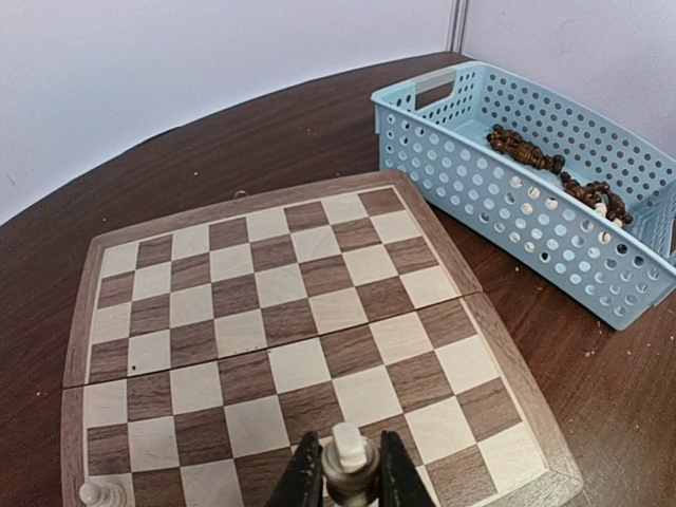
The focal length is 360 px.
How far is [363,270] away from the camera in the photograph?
236mm

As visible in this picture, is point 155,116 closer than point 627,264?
No

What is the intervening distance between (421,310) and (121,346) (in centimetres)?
19.5

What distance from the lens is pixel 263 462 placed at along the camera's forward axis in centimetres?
15.7

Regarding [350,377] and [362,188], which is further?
[362,188]

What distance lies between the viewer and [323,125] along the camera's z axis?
416 mm

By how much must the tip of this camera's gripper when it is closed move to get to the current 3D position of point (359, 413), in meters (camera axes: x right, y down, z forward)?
(0.005, 0.025, 0.082)

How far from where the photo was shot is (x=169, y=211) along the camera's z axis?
1.031 ft

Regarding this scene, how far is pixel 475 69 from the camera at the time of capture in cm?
37.0

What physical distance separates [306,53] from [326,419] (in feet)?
1.786

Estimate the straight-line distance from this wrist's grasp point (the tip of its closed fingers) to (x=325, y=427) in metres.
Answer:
0.084

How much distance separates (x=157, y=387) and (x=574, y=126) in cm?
46.1

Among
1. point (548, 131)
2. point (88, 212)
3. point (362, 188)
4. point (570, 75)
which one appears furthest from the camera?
point (570, 75)

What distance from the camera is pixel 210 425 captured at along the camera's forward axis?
0.549 feet

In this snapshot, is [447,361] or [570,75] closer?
[447,361]

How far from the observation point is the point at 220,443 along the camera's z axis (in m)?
0.161

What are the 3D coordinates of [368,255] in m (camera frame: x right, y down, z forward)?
(0.014, -0.006, 0.245)

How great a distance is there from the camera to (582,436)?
0.179 m

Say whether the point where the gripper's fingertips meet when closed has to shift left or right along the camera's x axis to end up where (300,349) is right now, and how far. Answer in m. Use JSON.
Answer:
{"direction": "left", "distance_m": 0.028}

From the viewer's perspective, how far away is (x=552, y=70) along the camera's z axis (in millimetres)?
561

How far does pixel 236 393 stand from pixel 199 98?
1.428 ft

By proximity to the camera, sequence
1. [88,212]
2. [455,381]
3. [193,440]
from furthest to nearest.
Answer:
[88,212], [455,381], [193,440]

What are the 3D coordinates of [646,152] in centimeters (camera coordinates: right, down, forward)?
(32.1, -11.9, 27.7)

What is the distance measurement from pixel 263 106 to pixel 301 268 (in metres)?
0.327

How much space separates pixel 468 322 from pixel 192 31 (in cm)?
47.8

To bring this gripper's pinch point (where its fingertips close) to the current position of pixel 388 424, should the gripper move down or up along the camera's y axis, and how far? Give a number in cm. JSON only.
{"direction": "down", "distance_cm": 3.0}

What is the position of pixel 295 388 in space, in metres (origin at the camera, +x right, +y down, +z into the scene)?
(-0.029, 0.067, 0.183)
